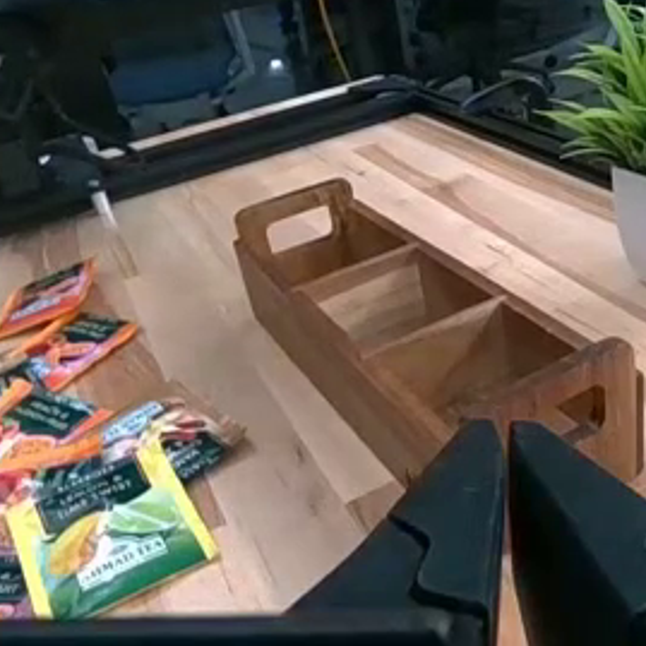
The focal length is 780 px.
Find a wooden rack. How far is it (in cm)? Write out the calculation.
Position in the image: (428, 351)
Edge pixels: (375, 453), (478, 274)
Size in the image = sqrt((478 - 375)^2 + (453 - 274)^2) = 207 px
Actual size: about 9.4 cm
Depth = focal length * actual size / size in the image = 780 * 9.4 / 207 = 35.4 cm
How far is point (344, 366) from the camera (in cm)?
32.9
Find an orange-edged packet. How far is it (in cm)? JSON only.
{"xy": [54, 294], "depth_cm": 51.1}
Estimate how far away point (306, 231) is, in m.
0.562
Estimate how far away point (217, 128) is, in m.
0.772
